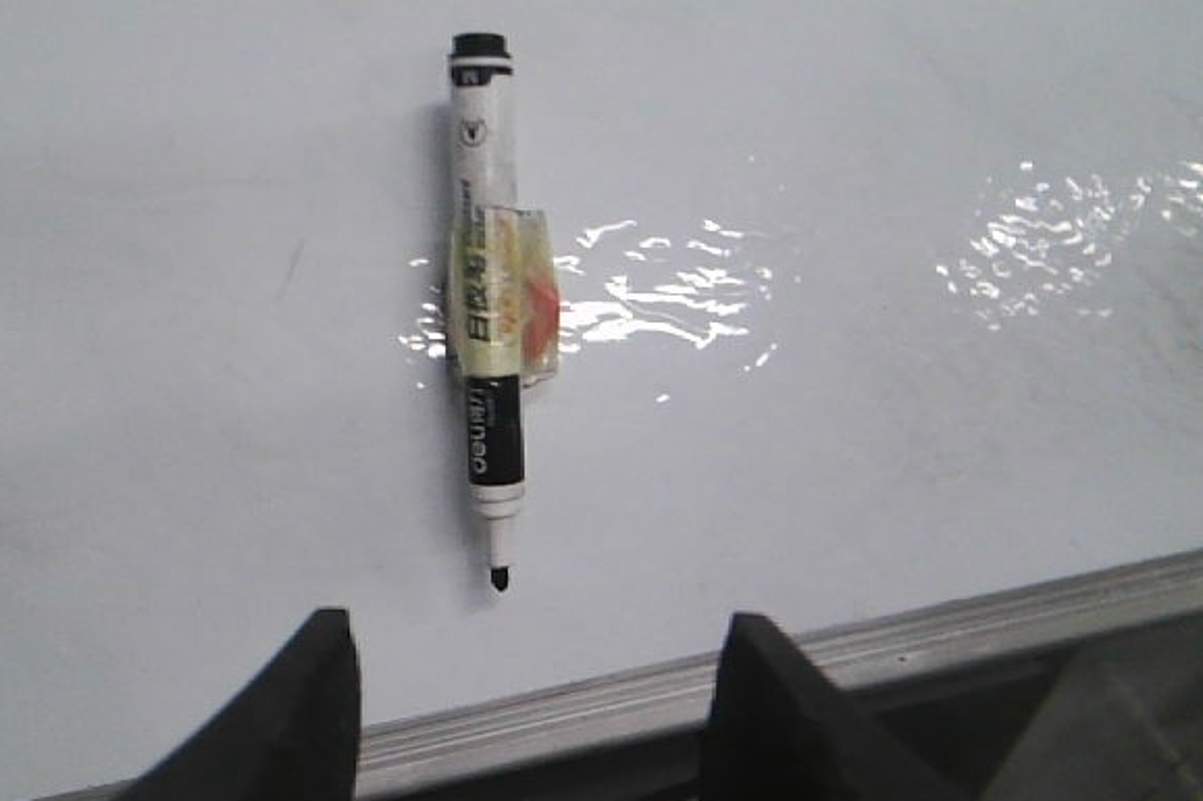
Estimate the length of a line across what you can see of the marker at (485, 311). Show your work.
True size ≈ 12.9 cm
Endpoints: (482, 34), (489, 566)
Apparent size = √((489 - 482)² + (566 - 34)²) = 532 px
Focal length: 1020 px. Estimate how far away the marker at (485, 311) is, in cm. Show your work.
Depth = focal length · true size / apparent size = 1020 · 12.9 / 532 = 24.7 cm
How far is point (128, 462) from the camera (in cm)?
26.1
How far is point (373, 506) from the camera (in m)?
0.273
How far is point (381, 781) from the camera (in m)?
0.277
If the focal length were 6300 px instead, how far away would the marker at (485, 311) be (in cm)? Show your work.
Depth = focal length · true size / apparent size = 6300 · 12.9 / 532 = 152.8 cm
